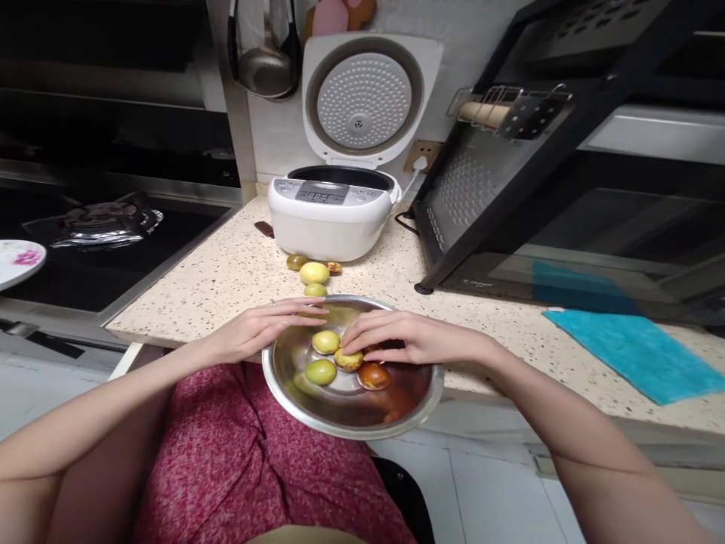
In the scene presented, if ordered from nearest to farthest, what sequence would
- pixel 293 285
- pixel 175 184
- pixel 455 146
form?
pixel 293 285
pixel 455 146
pixel 175 184

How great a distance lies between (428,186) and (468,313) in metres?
0.42

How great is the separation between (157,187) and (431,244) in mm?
853

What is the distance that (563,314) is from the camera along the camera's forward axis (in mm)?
497

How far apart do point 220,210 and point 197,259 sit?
0.48 m

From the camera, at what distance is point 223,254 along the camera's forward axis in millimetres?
438

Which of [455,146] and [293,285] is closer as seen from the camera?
[293,285]

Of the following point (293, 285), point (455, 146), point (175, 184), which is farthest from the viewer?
point (175, 184)

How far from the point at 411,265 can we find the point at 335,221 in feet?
0.76

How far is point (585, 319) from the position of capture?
0.50 meters

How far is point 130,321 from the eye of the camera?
0.945ft

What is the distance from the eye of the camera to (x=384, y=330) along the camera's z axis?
0.845 feet

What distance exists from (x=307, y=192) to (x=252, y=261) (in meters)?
0.21

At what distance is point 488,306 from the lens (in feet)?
1.56

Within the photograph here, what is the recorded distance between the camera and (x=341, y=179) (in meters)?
0.48

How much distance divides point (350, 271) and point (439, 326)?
24.3cm

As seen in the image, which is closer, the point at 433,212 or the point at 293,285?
the point at 293,285

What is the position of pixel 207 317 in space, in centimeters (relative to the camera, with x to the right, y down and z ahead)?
(-23.3, 9.1, 32.0)

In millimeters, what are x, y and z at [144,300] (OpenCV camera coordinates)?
(-343, 61, 318)

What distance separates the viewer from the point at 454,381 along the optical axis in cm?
33.6

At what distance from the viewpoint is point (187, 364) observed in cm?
23.4

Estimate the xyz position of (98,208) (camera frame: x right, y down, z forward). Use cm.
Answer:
(-59.2, -19.1, 43.0)

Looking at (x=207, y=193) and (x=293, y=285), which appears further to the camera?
(x=207, y=193)
